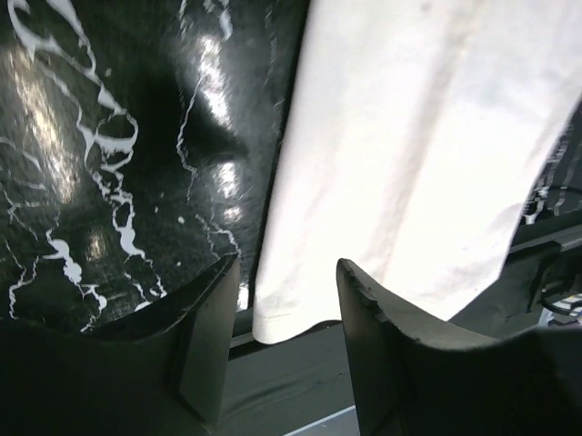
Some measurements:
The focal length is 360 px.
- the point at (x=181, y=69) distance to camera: 6.8 in
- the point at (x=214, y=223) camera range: 8.5 in
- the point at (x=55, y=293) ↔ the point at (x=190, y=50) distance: 6.0 in
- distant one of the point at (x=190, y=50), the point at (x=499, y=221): the point at (x=499, y=221)
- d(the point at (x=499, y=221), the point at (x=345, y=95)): 7.7 in
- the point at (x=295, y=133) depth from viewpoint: 8.1 in
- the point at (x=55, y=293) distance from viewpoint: 7.7 in
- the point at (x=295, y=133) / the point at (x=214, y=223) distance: 2.9 in
